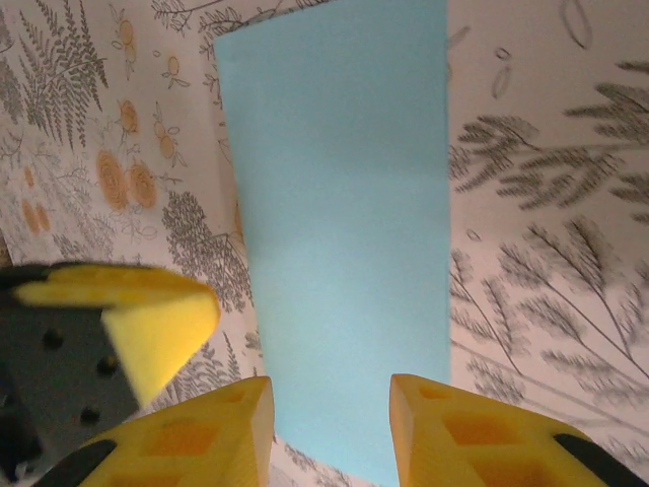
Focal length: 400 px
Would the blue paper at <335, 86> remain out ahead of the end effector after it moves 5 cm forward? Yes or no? Yes
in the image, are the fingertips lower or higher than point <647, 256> Lower
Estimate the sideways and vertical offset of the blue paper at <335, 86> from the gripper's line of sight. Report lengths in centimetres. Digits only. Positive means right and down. (0.2, -6.3)
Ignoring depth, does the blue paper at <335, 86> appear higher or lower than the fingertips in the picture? Higher
